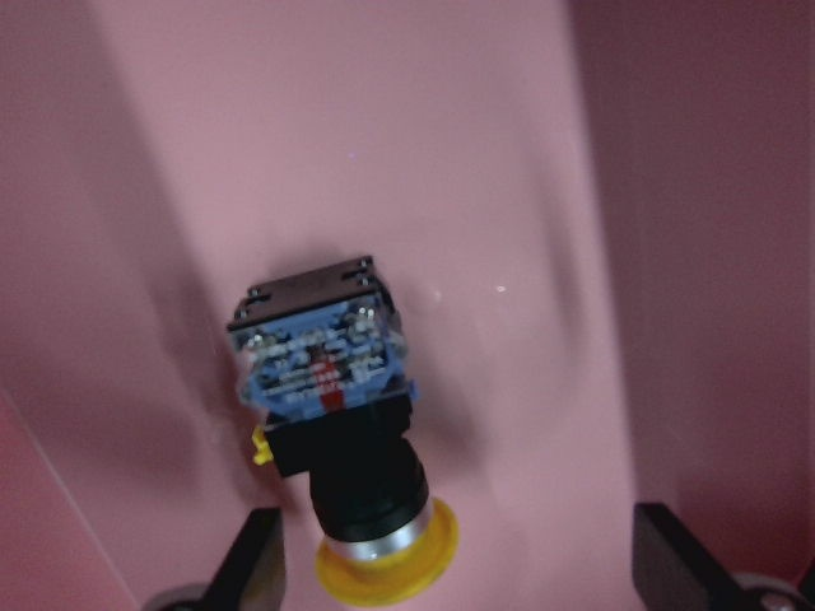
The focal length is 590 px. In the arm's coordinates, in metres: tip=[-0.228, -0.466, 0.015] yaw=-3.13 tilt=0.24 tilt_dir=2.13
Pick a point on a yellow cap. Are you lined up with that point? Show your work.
Yellow cap: at (395, 578)
Spot straight below the gripper: (453, 520)
Offset right in the image ~ -0.018 m
Offset up in the image ~ -0.001 m
Image right, in the arm's axes = (cos(yaw), sin(yaw)) = (cos(-3.13), sin(-3.13)) = (-1.000, -0.012)
Image up, in the arm's axes = (-sin(yaw), cos(yaw)) = (0.012, -1.000)
Move = offset right * image right + offset up * image up = -0.018 * (-1.000, -0.012) + (-0.001) * (0.012, -1.000) = (0.018, 0.001) m
Goal = tip + move = (-0.228, -0.466) + (0.018, 0.001) = (-0.210, -0.465) m
Distance to move = sqrt(0.018**2 + 0.001**2) = 0.018 m
Lined up (within 0.02 m)? 0.018 < 0.02, so yes
